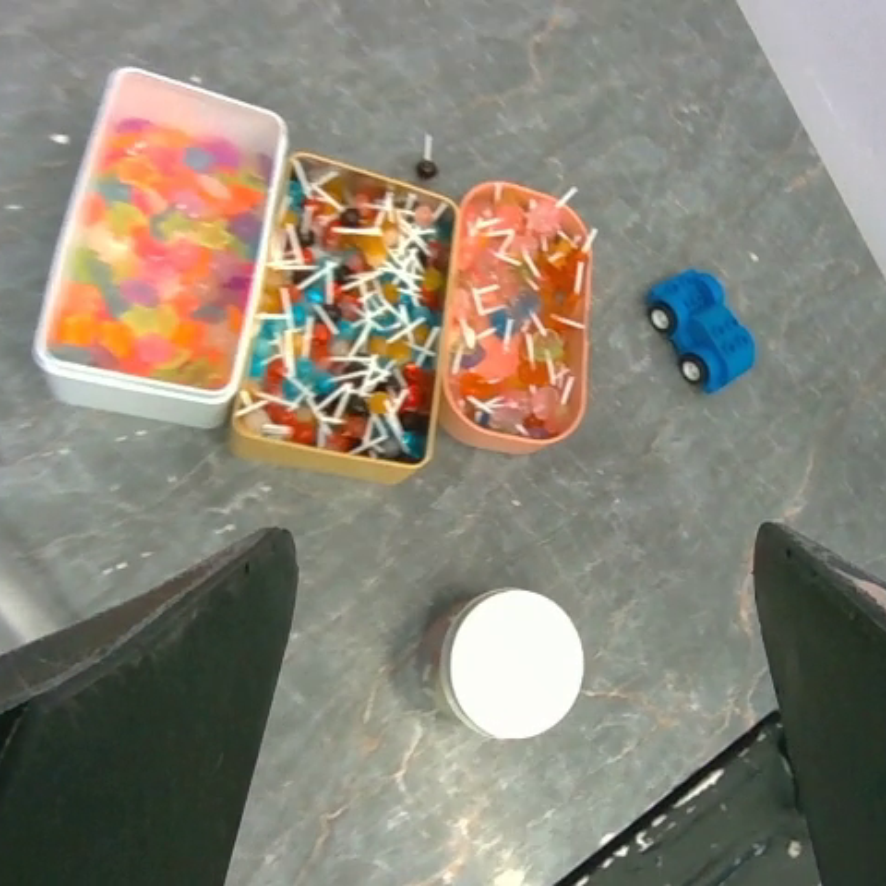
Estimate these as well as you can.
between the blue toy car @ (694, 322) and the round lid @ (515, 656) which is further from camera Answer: the blue toy car
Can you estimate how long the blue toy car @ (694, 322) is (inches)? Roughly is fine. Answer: 4 in
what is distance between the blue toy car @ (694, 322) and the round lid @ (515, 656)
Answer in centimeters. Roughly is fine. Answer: 30 cm
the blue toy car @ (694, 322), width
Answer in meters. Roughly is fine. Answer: 0.05 m
